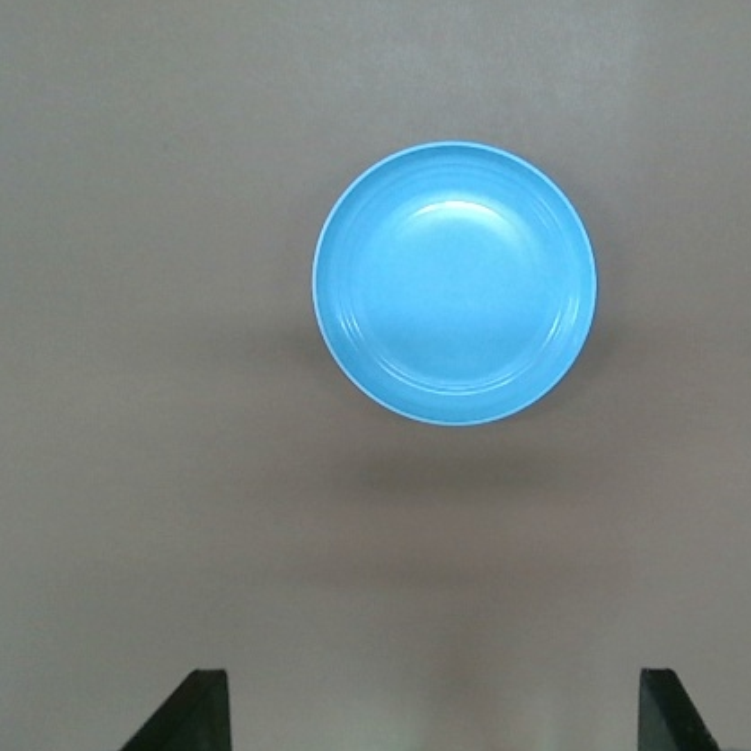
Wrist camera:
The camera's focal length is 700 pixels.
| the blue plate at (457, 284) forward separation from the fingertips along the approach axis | 35.1 cm |
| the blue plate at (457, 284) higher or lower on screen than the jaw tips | higher |
